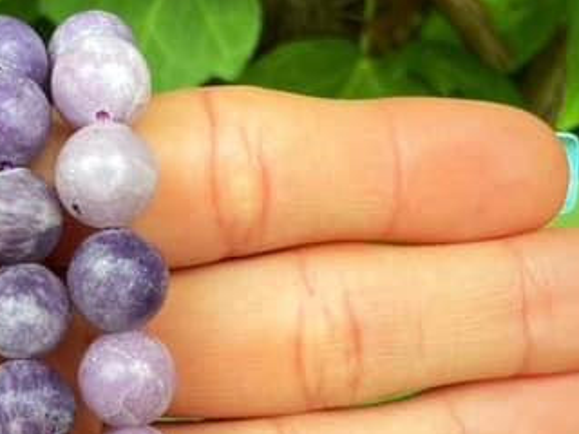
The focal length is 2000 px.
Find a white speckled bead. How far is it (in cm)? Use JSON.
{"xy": [105, 174], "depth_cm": 19.8}
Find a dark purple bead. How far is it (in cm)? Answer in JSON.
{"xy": [118, 281], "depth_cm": 20.0}
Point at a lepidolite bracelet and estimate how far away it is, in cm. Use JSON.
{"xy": [26, 404], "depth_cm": 20.1}
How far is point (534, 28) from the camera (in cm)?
24.9
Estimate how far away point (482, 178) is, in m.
0.22
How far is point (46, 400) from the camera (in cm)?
20.2
